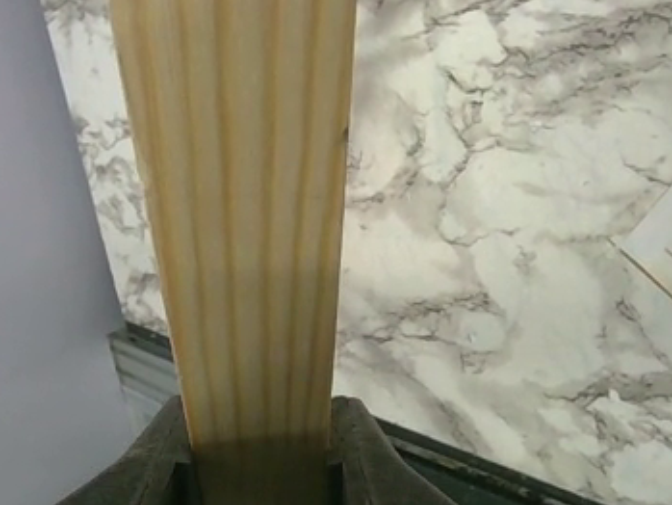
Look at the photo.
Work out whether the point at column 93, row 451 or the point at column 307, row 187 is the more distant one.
The point at column 93, row 451.
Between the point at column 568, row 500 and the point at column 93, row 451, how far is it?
65.6 centimeters.
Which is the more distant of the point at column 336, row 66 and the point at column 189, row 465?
The point at column 189, row 465.
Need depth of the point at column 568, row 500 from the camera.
45.0 centimeters.
